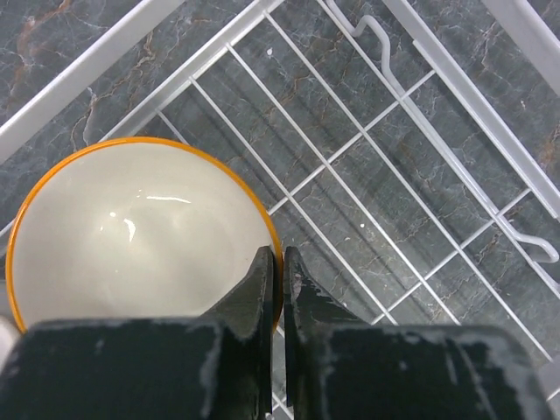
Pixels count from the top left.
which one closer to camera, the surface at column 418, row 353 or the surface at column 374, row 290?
surface at column 418, row 353

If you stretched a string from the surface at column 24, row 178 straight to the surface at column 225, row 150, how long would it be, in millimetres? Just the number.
140

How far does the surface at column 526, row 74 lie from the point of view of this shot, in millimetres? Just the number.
229

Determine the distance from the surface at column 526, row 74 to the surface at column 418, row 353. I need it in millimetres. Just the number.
270

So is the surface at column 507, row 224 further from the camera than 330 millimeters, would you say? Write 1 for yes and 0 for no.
0

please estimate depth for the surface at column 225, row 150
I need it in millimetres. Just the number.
231

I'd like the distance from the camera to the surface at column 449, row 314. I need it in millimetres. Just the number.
234

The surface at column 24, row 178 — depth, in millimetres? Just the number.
231

